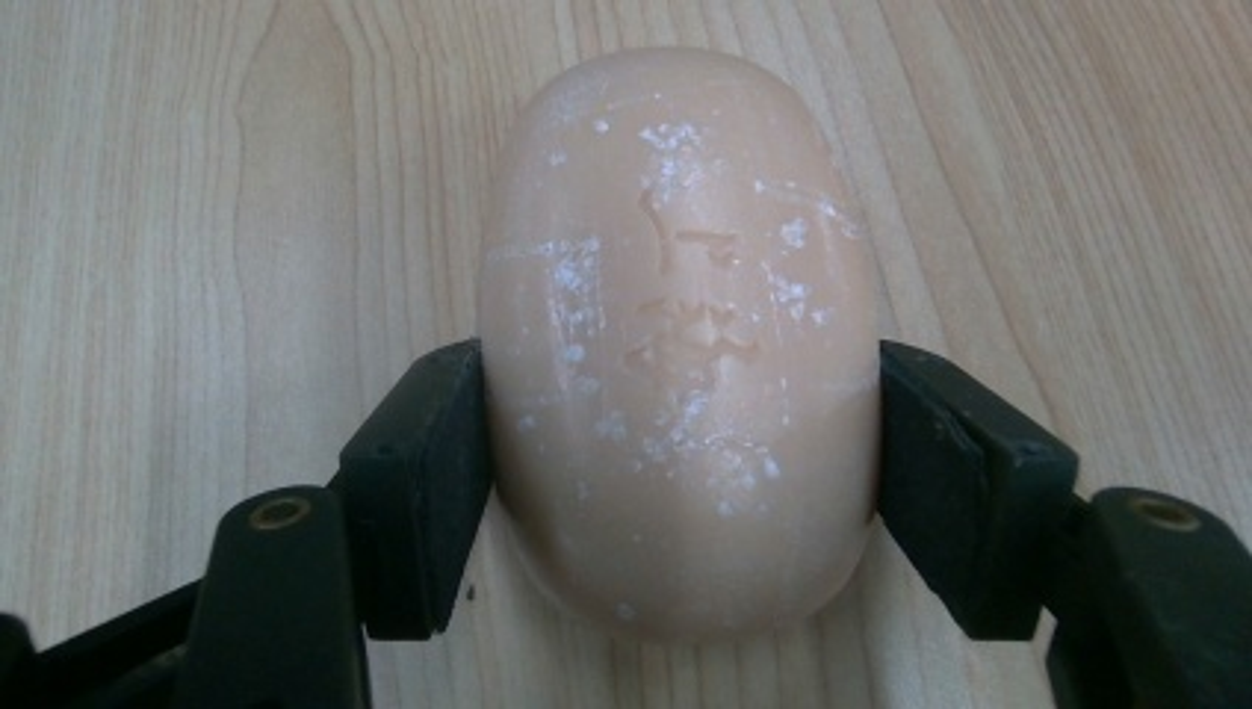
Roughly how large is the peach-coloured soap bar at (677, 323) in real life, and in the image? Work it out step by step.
Actual size ≈ 7.5 cm
Endpoints: (667, 50), (689, 640)
Size in the image = √((689 − 667)² + (640 − 50)²) = 590 px
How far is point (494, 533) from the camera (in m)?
0.100
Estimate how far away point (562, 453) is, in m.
0.075
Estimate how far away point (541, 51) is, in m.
0.126
